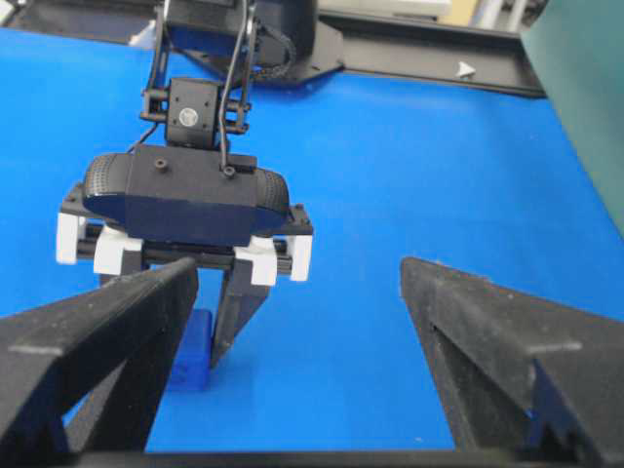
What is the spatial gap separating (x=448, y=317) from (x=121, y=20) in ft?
2.51

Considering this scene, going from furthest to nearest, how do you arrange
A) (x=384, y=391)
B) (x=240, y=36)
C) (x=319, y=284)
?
(x=319, y=284) → (x=384, y=391) → (x=240, y=36)

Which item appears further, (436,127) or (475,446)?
(436,127)

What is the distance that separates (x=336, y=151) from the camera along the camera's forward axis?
63.7 cm

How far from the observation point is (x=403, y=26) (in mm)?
838

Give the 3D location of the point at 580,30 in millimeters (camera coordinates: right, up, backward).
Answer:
(320, 249, -743)

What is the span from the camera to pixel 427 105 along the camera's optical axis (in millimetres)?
717

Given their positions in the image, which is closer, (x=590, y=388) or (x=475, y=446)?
(x=590, y=388)

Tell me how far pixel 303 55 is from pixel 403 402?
1.458ft

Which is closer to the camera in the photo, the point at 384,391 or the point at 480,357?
the point at 480,357

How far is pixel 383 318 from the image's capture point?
0.49 m

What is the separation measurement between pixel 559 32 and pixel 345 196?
0.41 m

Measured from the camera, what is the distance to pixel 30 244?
0.47 metres

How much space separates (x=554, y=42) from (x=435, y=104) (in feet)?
0.69

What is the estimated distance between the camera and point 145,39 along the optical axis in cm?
72.3

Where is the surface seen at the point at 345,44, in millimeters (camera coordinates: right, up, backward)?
(47, 249, -796)

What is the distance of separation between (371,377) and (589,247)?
272 millimetres

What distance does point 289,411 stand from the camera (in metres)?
0.41

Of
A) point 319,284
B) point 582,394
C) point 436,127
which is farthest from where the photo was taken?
point 436,127

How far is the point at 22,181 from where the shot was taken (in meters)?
0.52

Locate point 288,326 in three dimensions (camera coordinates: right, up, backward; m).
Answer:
(-0.014, -0.061, -0.464)

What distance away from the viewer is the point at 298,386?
1.403 feet

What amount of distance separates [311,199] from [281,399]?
0.22 meters
